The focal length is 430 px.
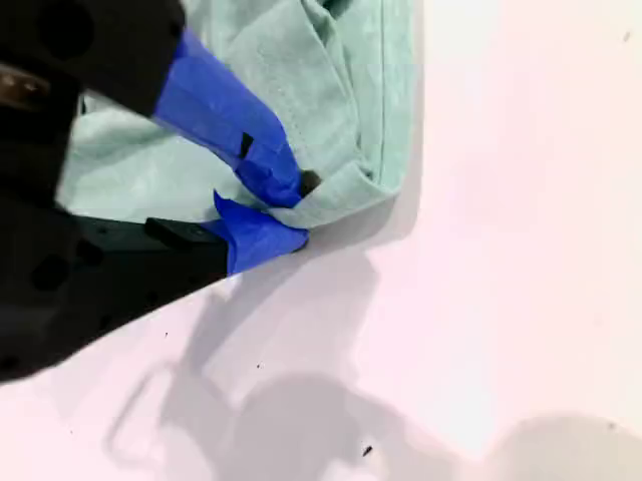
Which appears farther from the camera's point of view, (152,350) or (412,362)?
(152,350)

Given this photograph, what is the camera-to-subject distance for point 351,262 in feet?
0.478

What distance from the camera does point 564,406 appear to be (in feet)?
0.355

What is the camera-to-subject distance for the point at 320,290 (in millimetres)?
149

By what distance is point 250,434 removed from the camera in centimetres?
14.7

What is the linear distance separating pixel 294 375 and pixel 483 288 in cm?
7.0

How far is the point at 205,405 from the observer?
0.523ft

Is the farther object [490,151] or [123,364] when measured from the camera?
[123,364]

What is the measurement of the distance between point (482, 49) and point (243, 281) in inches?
4.80

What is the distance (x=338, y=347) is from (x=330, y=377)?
1.0 cm

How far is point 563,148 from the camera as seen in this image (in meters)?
0.123

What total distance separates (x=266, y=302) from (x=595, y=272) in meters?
0.105

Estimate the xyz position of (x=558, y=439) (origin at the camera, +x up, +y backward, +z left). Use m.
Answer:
(-0.055, -0.107, -0.052)

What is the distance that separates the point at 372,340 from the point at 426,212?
4.7 cm

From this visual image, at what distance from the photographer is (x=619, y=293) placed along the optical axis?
10.9 cm

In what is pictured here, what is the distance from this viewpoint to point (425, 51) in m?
0.152

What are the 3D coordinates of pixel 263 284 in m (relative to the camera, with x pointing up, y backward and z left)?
(-0.022, -0.161, 0.030)

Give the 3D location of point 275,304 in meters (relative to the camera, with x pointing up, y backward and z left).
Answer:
(-0.029, -0.156, 0.025)

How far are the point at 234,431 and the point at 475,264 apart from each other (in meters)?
0.103

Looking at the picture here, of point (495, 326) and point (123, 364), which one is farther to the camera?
point (123, 364)

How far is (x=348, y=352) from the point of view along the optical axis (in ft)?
0.450
